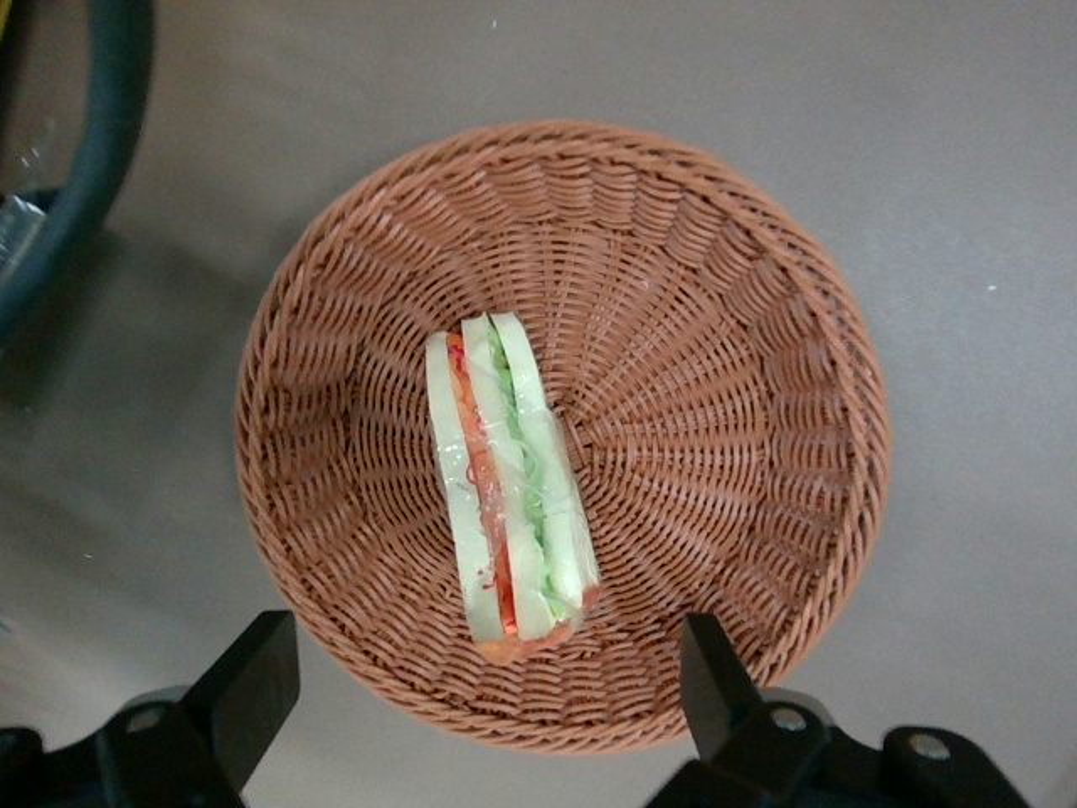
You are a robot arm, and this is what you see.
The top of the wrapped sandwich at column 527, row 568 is five inches above the table.
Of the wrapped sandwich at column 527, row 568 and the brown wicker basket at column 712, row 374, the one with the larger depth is the brown wicker basket.
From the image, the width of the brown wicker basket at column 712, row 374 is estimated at eleven inches.
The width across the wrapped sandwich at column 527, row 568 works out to two inches.
